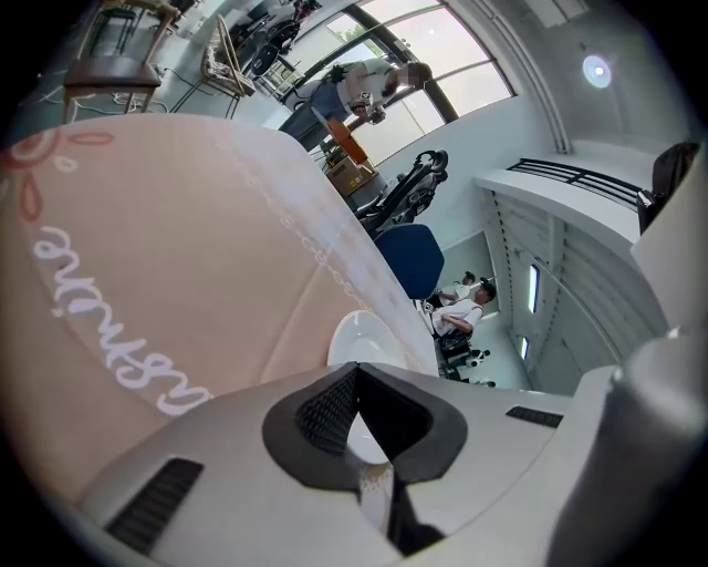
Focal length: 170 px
Any idea how far the spot at [311, 329] is from the plate @ [371, 331]? In mm, please. A rough figure will do. Answer: 86
The spot at [489, 215] further away than the plate @ [371, 331]? True or false? Answer: True
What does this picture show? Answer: A fisheye view from a gripper over a table with a peach-coloured patterned cover and a white dish, with chairs, people and large windows in the room beyond.
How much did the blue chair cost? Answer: Can't tell from the photo.
please estimate depth for the spot at [385, 356]
In mm, please. A rough figure will do. Answer: 206
Of the two, the spot at [311, 329] and the spot at [366, 152], which one is farther back? Answer: spot at [366, 152]
